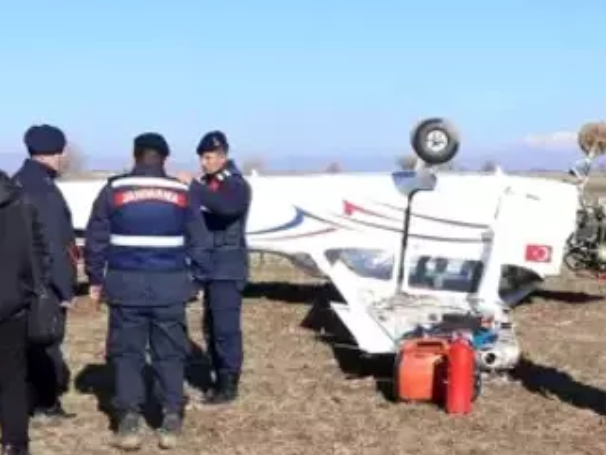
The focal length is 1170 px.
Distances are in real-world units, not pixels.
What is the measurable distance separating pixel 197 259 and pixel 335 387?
1.88 meters

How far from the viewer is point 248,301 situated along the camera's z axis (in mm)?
16162

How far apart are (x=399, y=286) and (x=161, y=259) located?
4.42 m

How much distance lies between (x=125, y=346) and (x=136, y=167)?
1285 mm

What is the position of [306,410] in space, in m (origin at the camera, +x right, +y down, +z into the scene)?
(0.04, 1.51, 9.81)

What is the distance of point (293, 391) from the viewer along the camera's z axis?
34.6 feet

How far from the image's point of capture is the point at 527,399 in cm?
1003

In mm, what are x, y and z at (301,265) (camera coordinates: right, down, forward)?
(-16, 481, 15130)

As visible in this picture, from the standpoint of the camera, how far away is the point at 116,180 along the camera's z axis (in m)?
8.53

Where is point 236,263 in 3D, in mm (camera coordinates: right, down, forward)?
(-535, 294, 9845)

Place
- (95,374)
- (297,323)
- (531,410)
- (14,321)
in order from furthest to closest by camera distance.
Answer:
(297,323), (95,374), (531,410), (14,321)

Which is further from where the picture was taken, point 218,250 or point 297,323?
point 297,323

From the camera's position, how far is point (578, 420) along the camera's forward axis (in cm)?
926

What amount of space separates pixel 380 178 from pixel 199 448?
644 centimetres

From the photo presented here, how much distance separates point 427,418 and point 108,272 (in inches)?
109

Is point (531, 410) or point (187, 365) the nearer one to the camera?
point (531, 410)

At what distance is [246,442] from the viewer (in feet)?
28.9

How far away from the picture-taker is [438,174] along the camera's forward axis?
14149mm

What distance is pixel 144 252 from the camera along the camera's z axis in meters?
8.47

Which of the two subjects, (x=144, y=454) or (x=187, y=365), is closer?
(x=144, y=454)

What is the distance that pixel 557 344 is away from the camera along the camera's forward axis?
12857mm

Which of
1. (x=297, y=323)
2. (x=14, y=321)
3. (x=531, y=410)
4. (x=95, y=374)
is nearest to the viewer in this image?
(x=14, y=321)

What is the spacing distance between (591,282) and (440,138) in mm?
5917
